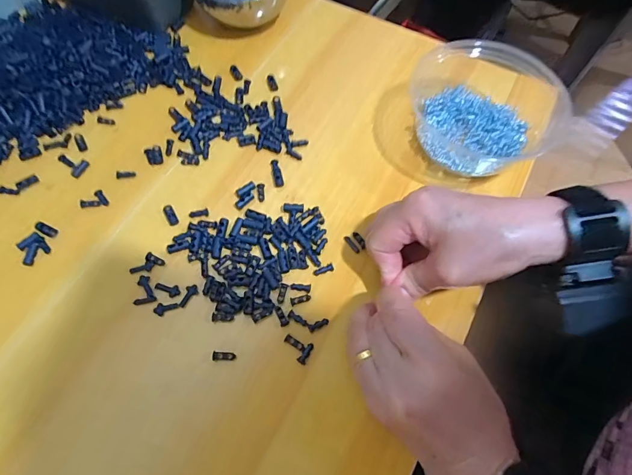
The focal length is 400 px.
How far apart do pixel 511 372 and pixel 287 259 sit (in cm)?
19.8

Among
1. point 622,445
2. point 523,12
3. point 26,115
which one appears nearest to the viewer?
point 622,445

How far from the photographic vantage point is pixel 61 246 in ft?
1.116

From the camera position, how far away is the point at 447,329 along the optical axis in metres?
0.325

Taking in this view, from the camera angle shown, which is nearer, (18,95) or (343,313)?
(343,313)

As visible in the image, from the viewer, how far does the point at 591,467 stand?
0.295m

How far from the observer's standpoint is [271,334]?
31.1 cm

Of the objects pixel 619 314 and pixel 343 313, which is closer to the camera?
pixel 619 314

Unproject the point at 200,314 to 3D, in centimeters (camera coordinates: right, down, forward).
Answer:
(-9.1, 6.1, 31.6)

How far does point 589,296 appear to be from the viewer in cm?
25.5

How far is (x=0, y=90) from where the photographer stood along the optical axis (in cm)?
39.5

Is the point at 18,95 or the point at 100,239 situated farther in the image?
the point at 18,95

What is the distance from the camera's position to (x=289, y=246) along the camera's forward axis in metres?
0.342

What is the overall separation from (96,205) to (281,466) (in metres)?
0.266

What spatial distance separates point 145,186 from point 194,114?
0.299ft

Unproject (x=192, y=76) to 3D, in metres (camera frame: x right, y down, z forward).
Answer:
(-0.131, -0.171, 0.425)

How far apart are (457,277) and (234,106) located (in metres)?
0.279

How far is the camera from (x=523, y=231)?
0.251 m

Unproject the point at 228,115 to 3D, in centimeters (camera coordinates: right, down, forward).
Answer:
(-8.8, -12.3, 40.4)

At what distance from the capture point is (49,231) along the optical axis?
1.126 ft

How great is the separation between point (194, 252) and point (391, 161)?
0.202 metres

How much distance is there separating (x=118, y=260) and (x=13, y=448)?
0.471 feet

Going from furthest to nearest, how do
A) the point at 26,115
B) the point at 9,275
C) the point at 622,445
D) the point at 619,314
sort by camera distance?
the point at 26,115 → the point at 9,275 → the point at 622,445 → the point at 619,314
